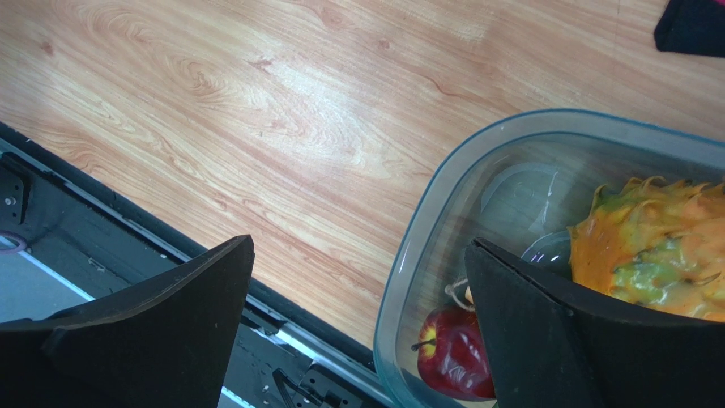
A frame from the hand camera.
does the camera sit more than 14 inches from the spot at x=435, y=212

No.

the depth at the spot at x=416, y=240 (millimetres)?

Around 239 millimetres.

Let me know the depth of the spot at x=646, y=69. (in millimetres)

About 243 millimetres from the camera.

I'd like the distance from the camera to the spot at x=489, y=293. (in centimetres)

I'd say 12.2 centimetres.

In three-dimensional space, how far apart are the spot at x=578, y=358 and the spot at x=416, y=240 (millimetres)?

Best guess: 167 millimetres.

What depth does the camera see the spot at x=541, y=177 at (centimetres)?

27.7 centimetres from the camera.

